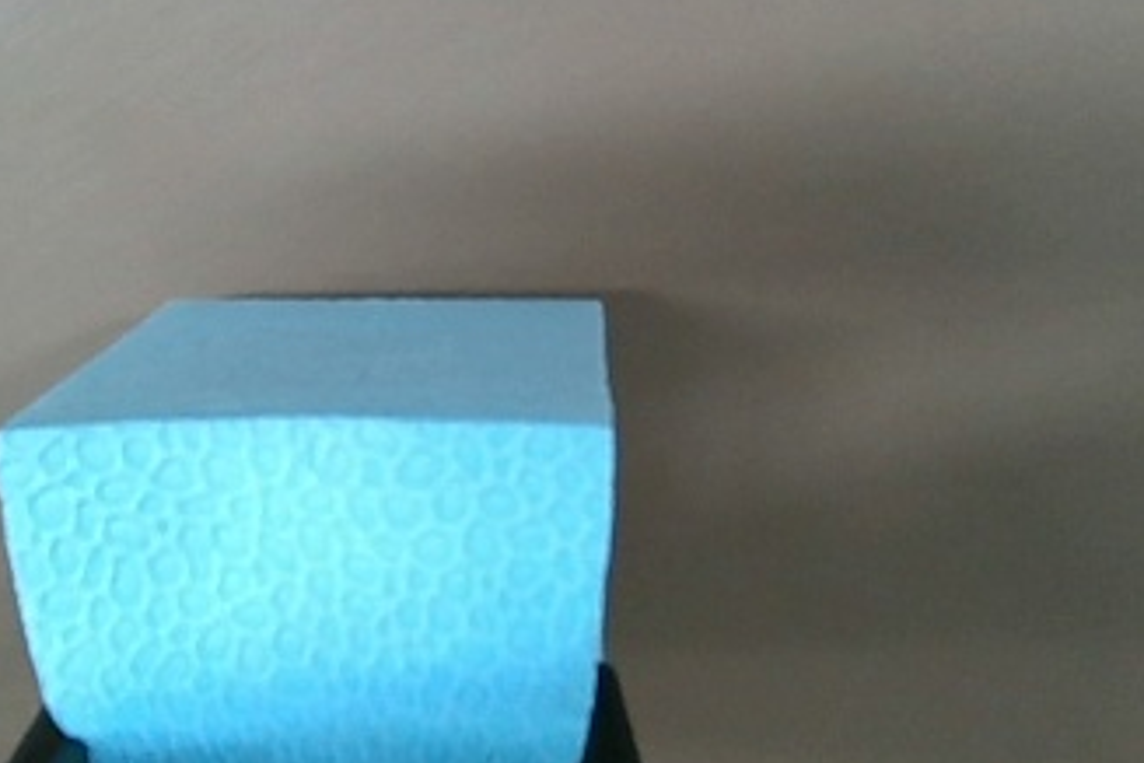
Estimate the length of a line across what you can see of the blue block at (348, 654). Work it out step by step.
Real size ~ 5.6 cm
Edge pixels: (33, 654), (599, 654)
Size in pixels = 599 - 33 = 566 px
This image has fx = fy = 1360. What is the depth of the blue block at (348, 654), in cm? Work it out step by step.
Depth = focal length * real size / size in pixels = 1360 * 5.6 / 566 = 13.5 cm
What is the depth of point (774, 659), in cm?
20.2
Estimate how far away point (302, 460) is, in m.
0.128
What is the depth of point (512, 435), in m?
0.126
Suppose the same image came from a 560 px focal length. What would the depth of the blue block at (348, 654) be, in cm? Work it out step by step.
Depth = focal length * real size / size in pixels = 560 * 5.6 / 566 = 5.5 cm
